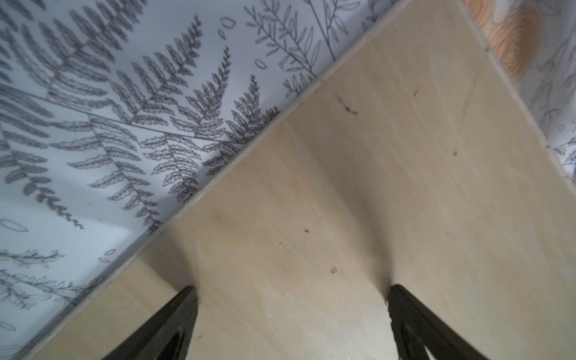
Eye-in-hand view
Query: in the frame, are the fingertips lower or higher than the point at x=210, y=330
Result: higher
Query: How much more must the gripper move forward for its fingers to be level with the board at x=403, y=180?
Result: ~0.024 meters
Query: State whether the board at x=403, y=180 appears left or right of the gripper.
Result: right
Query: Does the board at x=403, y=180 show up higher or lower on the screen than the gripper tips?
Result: higher
